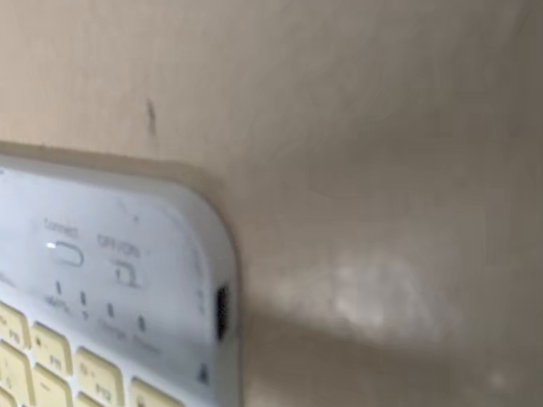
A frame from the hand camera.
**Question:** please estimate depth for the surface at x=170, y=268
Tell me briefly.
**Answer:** Looks like 8.8 cm.

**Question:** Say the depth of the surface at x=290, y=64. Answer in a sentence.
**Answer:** That's 7.3 cm.

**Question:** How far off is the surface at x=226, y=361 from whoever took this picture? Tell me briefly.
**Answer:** About 8.9 cm.

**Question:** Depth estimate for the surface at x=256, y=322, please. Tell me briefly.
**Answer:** Close to 8.7 cm.

